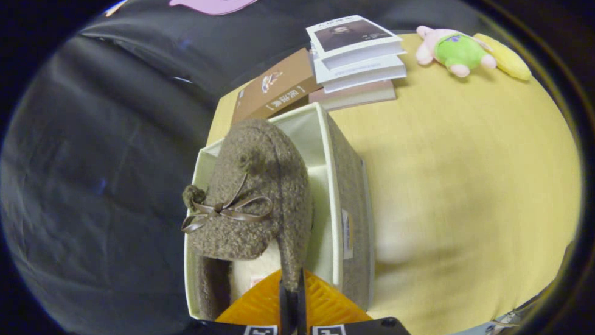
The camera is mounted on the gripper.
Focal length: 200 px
<question>Between the counter near (467, 181) and the spot at pixel (170, 157), which is nearer the lens?</question>
<answer>The counter near (467, 181).</answer>
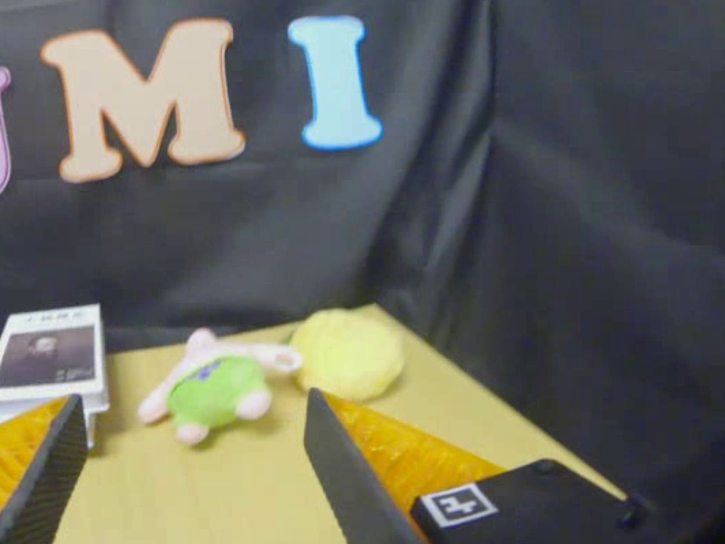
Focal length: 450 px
<question>Between the white box near (45, 360) and the spot at pixel (459, 266), which is nearer the lens?</question>
<answer>The white box near (45, 360).</answer>
